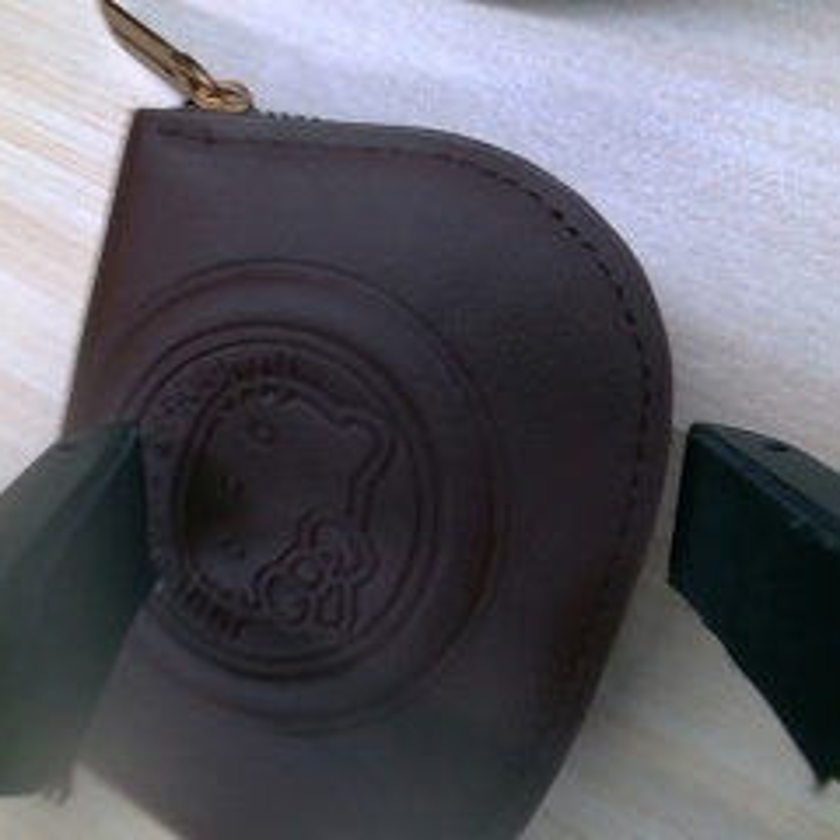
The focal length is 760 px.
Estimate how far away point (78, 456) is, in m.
0.085
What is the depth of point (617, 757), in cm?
12.0
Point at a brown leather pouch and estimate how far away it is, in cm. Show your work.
Location: (372, 491)
Endpoints: (144, 467), (652, 519)
Span in the image = √((652 − 144)² + (519 − 467)²) = 511 px
Actual span ≈ 6.8 cm
Depth = focal length × actual span / span in the image = 760 × 6.8 / 511 = 10.1 cm
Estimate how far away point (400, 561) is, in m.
0.100
